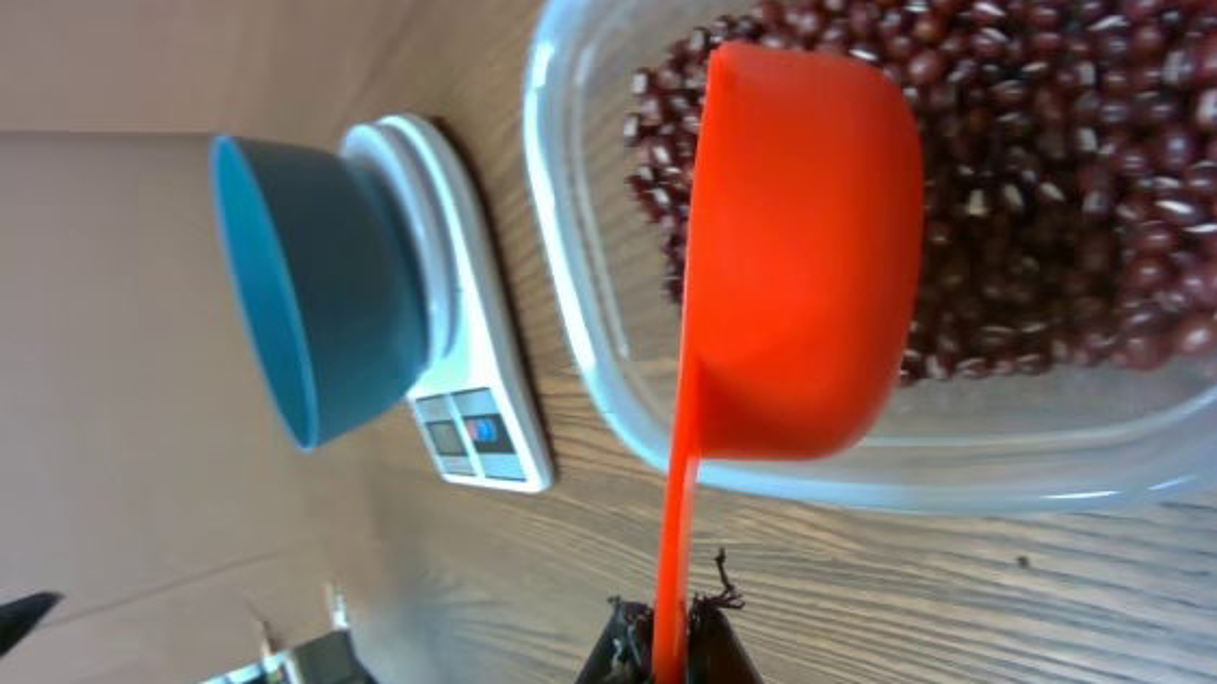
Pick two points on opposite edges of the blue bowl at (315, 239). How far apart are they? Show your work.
True size ≈ 13.8 cm
Edges: (284, 146), (371, 418)
Size in the image = √((371 - 284)² + (418 - 146)²) = 286 px
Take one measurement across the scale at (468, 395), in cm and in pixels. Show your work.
True size ≈ 21.6 cm
Edges: (392, 115), (496, 489)
Size in the image = √((496 - 392)² + (489 - 115)²) = 388 px
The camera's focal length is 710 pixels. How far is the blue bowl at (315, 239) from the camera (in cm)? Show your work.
Depth = focal length · true size / size in the image = 710 · 13.8 / 286 = 34.3 cm
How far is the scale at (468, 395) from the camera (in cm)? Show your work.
Depth = focal length · true size / size in the image = 710 · 21.6 / 388 = 39.5 cm
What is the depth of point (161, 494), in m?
0.96
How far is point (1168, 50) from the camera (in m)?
0.11
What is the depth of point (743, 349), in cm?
9.3
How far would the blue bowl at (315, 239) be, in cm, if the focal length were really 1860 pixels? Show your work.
Depth = focal length · true size / size in the image = 1860 · 13.8 / 286 = 89.7 cm
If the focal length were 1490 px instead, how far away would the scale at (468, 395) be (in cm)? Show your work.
Depth = focal length · true size / size in the image = 1490 · 21.6 / 388 = 82.9 cm
